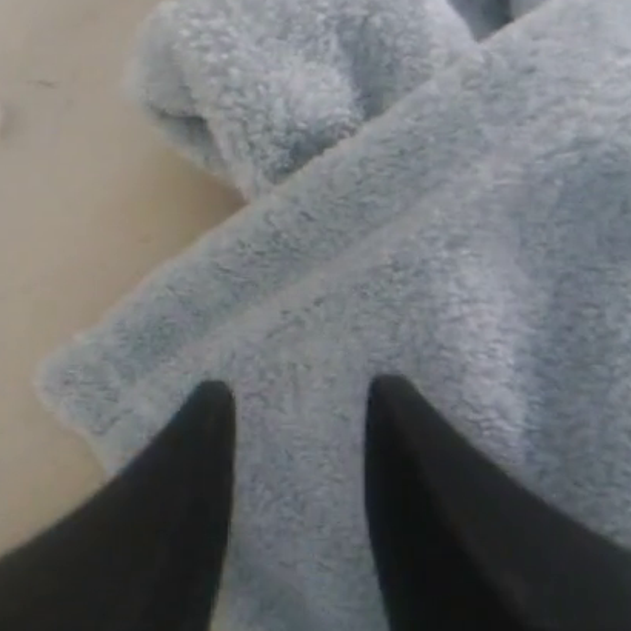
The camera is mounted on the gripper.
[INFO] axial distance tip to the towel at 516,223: 56 mm.
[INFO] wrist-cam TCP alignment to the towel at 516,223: Right 45 mm, up 23 mm.
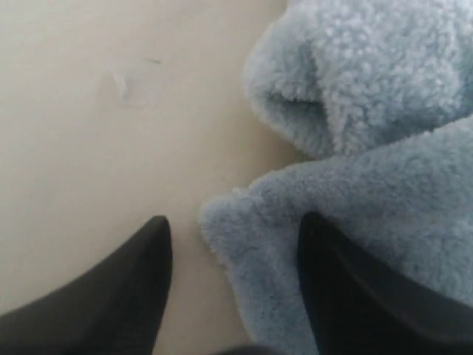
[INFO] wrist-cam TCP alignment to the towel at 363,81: Right 29 mm, up 59 mm.
